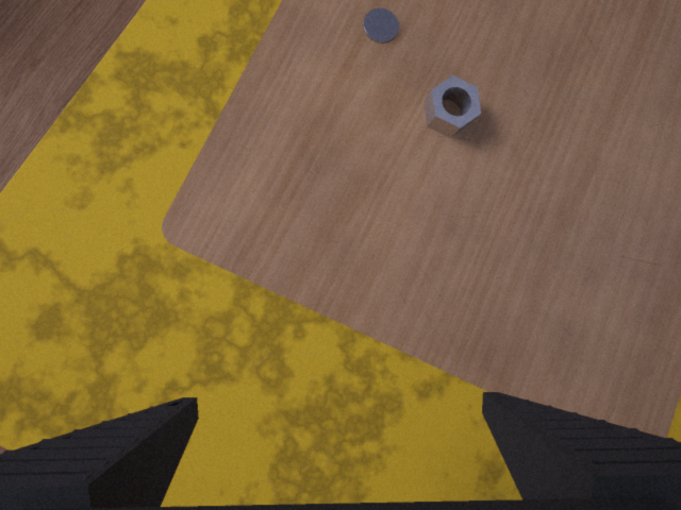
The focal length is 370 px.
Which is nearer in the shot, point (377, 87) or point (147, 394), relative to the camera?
point (147, 394)

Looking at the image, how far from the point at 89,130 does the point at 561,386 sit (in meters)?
0.359

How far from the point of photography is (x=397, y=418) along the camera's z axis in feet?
0.806

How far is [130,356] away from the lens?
0.232m

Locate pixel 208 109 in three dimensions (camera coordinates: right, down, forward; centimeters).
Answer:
(-8.9, -9.8, 25.2)

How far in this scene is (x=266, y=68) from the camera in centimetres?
25.7

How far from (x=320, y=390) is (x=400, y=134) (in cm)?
18.2

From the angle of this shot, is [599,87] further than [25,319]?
Yes

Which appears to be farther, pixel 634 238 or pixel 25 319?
pixel 634 238

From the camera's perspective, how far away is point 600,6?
0.949 feet

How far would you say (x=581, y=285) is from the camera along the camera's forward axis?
0.873 feet

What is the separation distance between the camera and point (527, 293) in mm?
261

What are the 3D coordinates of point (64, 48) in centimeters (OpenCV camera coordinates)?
(-78.3, -58.7, 106.0)

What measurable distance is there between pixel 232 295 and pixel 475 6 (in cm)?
27.3

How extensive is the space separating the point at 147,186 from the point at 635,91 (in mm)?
362

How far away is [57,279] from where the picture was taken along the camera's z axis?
0.761 ft

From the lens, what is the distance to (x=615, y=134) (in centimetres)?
28.0
